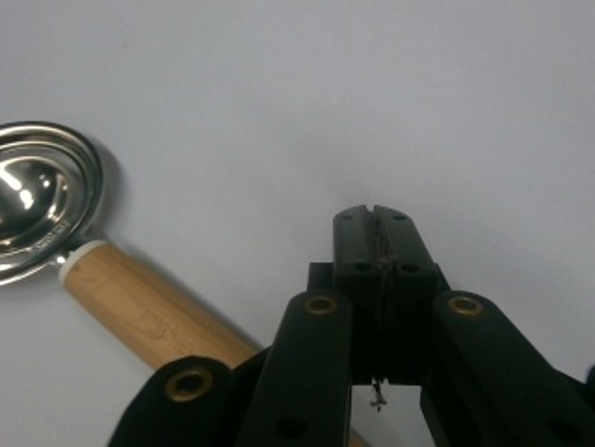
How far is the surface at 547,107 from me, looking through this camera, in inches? 6.9 in
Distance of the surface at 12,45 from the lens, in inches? 8.7 in
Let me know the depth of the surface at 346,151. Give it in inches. 6.9 in
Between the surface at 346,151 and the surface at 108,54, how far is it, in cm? 13.4 cm
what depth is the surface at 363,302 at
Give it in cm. 7.8 cm
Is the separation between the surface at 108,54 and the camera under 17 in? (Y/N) Y
